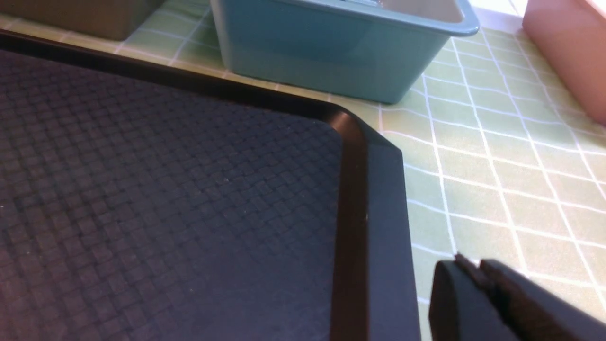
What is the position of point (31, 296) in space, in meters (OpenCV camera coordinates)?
(-0.130, 0.055, 0.200)

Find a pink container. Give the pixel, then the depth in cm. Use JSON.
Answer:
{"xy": [568, 57], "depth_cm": 50.9}

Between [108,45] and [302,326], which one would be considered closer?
[302,326]

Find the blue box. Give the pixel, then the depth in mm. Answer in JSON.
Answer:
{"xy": [331, 52], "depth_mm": 344}

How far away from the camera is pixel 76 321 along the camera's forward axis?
0.633 ft

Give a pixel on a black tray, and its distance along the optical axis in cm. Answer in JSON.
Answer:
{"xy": [165, 190], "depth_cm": 25.7}

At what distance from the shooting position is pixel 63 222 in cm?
23.0

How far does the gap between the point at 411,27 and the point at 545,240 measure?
7.19 inches

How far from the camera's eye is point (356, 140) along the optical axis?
31.9 cm

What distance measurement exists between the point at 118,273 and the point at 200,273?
0.129 ft

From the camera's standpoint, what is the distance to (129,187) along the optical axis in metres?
0.25

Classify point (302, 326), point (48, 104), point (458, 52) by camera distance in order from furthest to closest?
point (458, 52) > point (48, 104) > point (302, 326)

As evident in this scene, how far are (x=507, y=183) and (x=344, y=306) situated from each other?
209 millimetres

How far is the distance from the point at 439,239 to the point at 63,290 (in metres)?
0.23

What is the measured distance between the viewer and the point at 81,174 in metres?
0.25

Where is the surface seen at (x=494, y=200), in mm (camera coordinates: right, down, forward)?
(143, 17, 337)

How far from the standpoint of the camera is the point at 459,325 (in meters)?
0.08

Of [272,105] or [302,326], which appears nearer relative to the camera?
[302,326]

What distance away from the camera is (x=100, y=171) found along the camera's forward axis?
0.26 meters

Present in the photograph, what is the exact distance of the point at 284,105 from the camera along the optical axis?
34.0 cm
